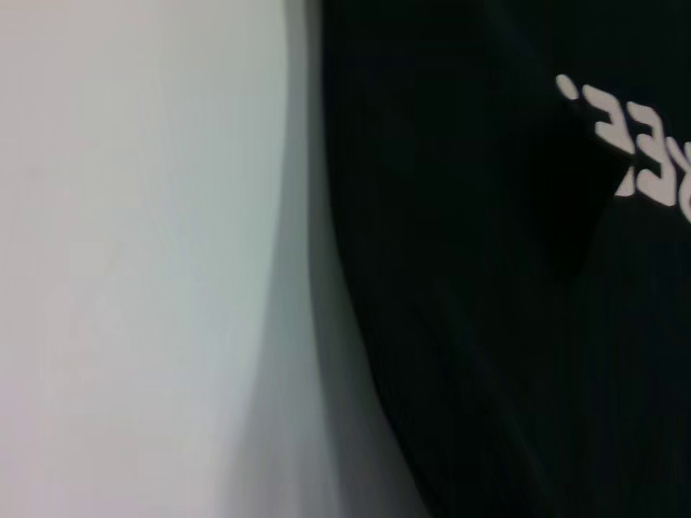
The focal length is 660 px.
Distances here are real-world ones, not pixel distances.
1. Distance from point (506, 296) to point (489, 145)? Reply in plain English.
Taking depth into account, point (489, 145) and point (506, 296) are 0.058 meters apart.
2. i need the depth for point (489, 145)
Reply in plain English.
From the viewpoint of this photo, point (489, 145) is 0.250 meters away.
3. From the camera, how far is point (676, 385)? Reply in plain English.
The distance from the camera to point (676, 385) comes out to 0.290 meters.
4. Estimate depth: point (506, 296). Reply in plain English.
The depth of point (506, 296) is 0.237 meters.
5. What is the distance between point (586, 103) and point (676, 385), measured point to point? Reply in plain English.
Point (586, 103) and point (676, 385) sit about 0.132 meters from each other.
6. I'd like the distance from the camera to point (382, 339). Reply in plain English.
Looking through the camera, point (382, 339) is about 0.201 meters away.
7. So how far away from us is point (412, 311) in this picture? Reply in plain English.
In this image, the depth of point (412, 311) is roughly 0.203 meters.
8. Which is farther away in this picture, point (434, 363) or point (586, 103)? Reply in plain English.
From the camera's viewpoint, the farther of point (434, 363) and point (586, 103) is point (586, 103).
